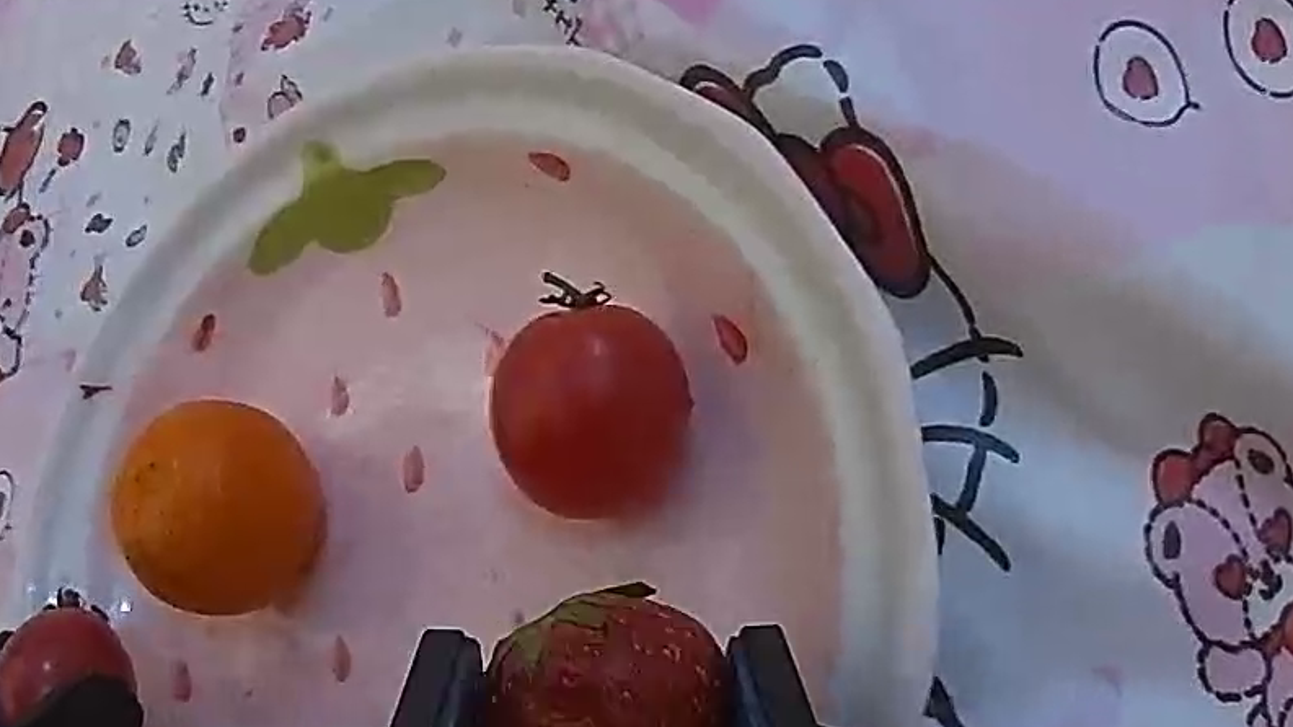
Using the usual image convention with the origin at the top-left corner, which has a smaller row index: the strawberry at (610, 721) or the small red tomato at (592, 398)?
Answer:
the small red tomato
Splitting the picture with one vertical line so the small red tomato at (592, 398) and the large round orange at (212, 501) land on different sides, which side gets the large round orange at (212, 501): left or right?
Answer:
left
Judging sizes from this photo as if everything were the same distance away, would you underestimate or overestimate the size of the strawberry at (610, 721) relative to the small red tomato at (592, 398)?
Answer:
overestimate
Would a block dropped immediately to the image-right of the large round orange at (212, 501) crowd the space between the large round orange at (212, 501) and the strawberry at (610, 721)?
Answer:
yes
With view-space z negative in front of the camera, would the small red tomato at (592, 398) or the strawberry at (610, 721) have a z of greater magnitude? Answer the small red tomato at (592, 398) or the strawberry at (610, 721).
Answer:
the small red tomato
